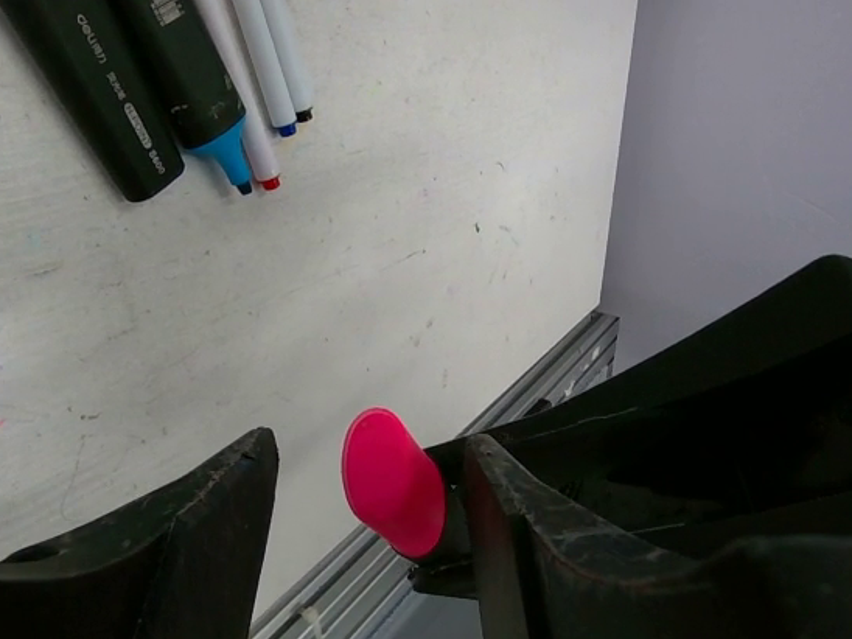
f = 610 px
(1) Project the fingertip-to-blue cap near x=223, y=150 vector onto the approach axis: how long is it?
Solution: Approximately 4.5in.
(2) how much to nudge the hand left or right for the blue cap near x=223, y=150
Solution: Around 2.1in left.
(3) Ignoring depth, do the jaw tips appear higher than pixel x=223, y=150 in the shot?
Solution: No.
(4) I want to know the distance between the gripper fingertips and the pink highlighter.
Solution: The fingertips are 0.6in from the pink highlighter.
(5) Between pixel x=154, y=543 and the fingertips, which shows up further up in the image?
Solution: In the image, the fingertips appear further up.
